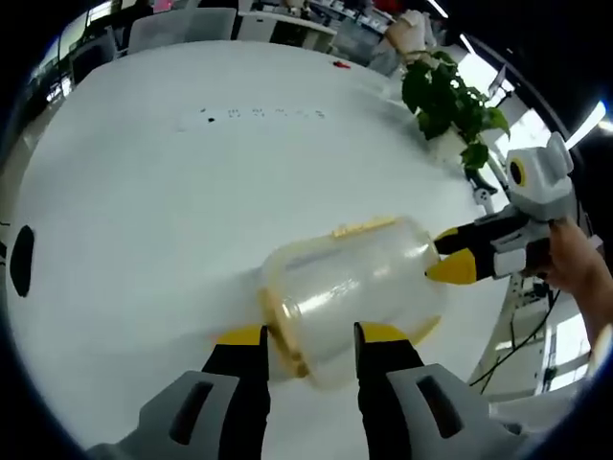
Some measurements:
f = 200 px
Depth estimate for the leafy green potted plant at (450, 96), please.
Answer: Around 33.0 centimeters.
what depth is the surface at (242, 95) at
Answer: Around 30.7 centimeters.
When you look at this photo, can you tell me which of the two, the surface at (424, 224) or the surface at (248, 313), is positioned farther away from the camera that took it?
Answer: The surface at (424, 224).
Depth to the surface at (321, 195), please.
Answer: Around 26.4 centimeters.
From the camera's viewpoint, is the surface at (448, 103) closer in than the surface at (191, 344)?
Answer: No.
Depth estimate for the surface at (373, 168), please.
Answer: Around 33.7 centimeters.
